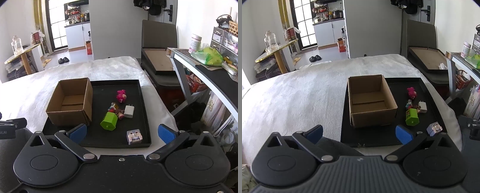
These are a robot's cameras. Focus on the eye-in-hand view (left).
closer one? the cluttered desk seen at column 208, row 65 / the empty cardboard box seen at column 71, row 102 the cluttered desk
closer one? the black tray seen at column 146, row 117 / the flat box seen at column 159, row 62 the black tray
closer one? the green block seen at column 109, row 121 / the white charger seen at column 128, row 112 the green block
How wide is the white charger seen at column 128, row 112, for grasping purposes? about 3.6 centimetres
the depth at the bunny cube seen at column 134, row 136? about 33.6 centimetres
